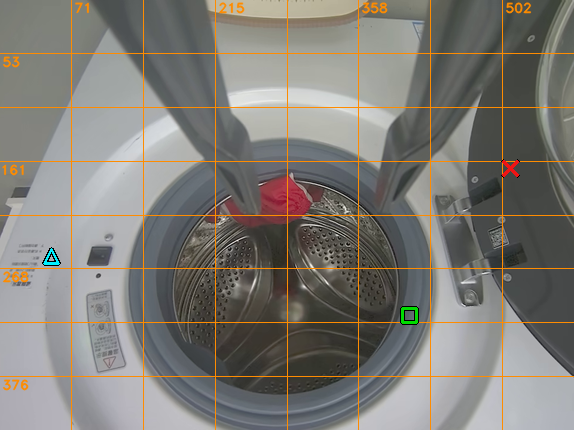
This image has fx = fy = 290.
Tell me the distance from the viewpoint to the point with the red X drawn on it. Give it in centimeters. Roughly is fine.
28

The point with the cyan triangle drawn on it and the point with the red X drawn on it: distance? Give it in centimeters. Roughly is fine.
48

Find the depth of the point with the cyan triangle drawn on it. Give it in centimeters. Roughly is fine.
33

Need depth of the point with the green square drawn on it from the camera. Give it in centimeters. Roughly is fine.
31

